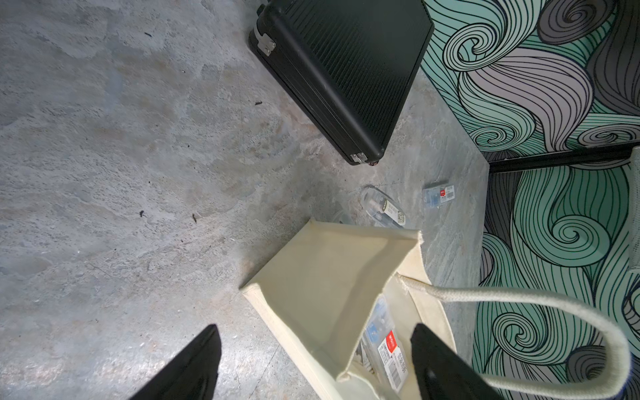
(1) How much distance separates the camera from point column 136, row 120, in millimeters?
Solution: 201 mm.
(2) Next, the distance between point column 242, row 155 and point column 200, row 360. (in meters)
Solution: 0.212 m.
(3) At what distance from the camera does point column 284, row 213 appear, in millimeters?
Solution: 288 mm.
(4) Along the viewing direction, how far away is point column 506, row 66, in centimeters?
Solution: 50.8 cm.
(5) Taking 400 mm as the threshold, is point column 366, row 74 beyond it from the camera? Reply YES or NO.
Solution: NO.
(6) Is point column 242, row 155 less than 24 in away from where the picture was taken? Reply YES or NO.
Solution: YES.
